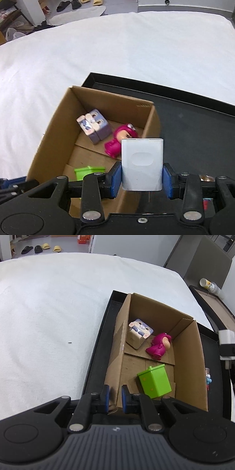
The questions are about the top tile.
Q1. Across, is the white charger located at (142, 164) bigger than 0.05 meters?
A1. no

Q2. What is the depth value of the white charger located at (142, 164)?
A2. 0.127 meters

